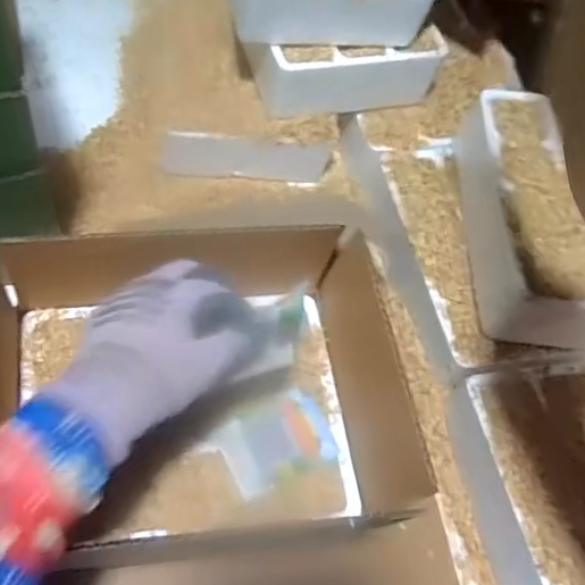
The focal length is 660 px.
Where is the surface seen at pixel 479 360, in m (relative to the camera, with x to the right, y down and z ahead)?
(0.158, 0.058, 0.608)

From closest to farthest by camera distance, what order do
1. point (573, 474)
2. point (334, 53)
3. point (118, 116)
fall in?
1. point (573, 474)
2. point (334, 53)
3. point (118, 116)

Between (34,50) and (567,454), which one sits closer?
(567,454)

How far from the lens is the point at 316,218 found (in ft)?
2.381

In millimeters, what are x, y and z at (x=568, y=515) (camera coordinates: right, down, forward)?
(208, 170, 557)

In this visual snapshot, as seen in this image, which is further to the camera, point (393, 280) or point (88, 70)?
point (88, 70)

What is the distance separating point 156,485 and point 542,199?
41.4 centimetres

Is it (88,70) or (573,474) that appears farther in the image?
(88,70)

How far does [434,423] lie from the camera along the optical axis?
0.632m

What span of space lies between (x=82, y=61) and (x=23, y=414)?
24.35 inches

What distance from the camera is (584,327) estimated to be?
58.2 cm

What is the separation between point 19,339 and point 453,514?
15.75 inches

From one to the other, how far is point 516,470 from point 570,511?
45 millimetres

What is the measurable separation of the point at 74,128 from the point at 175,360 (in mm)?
494

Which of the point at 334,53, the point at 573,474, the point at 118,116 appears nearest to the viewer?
the point at 573,474

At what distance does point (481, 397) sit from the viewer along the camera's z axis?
59.1 cm

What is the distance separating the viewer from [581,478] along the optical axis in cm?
57.2

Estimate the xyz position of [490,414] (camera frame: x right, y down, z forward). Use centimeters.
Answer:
(16.0, 10.0, 58.7)

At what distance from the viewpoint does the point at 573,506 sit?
1.838 ft

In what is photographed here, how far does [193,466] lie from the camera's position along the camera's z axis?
478 millimetres

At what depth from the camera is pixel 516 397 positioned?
0.607 metres

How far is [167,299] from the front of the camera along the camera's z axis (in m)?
0.348

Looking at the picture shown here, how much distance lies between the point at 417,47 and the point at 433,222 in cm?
18.4
